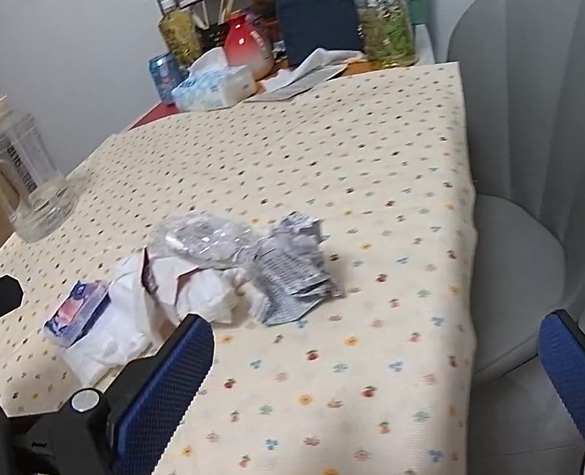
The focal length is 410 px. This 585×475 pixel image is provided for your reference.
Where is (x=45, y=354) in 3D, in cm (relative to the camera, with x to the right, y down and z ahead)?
(-24.1, 11.5, 33.2)

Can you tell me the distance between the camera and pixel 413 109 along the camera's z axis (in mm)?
477

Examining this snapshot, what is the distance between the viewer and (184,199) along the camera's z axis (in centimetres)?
47.2

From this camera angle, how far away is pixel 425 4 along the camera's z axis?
2.739 ft

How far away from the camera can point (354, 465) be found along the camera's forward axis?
0.187 m

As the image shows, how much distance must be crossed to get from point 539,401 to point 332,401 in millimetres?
849

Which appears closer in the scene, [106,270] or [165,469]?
[165,469]

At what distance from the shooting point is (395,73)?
0.574m

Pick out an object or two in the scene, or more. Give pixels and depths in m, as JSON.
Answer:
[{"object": "grey chair", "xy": [562, 112], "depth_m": 0.533}]

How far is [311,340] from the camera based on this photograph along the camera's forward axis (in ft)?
0.858

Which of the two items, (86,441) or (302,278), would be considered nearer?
(86,441)

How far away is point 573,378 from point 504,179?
73.7 cm

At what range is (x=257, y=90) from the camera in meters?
0.741

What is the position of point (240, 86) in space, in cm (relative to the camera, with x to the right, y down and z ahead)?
(-9.9, -26.4, 69.7)

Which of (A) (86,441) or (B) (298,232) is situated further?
(B) (298,232)

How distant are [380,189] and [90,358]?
29.1 centimetres

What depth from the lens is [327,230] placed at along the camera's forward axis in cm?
34.3

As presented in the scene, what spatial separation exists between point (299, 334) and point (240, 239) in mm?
102
